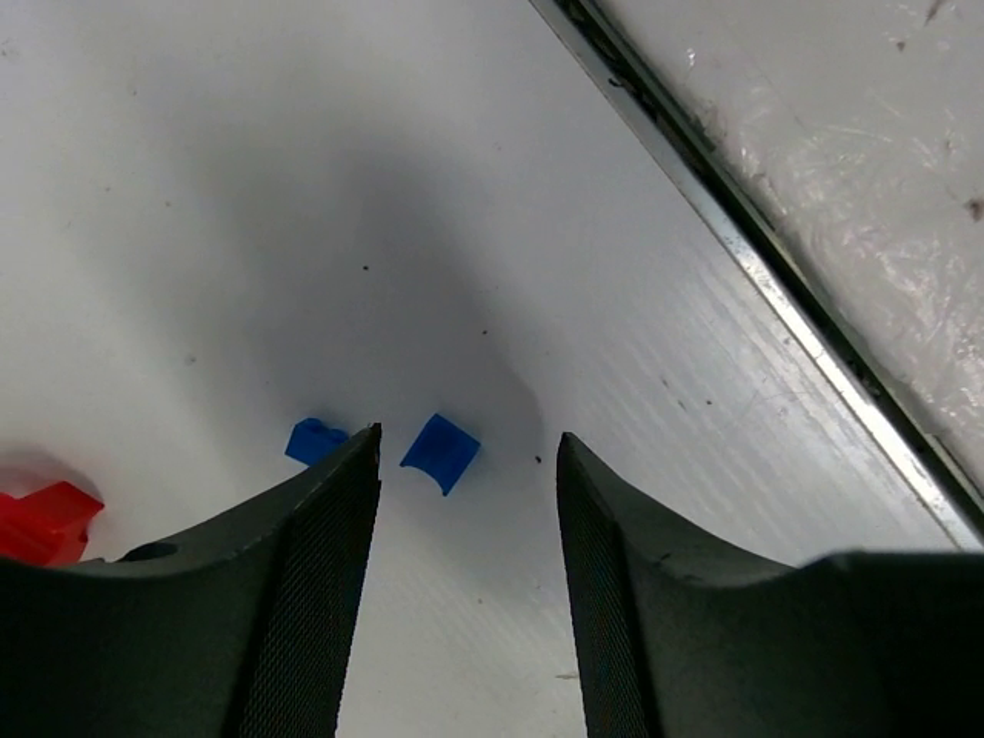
Question: As a diptych made by cutting this image in two, which panel shows the red block located at (42, 523), left or right?
a: right
b: left
Answer: b: left

Question: To fix the centring error on the red block located at (42, 523), should the camera be rotated right or left?
a: left
b: right
Answer: a: left

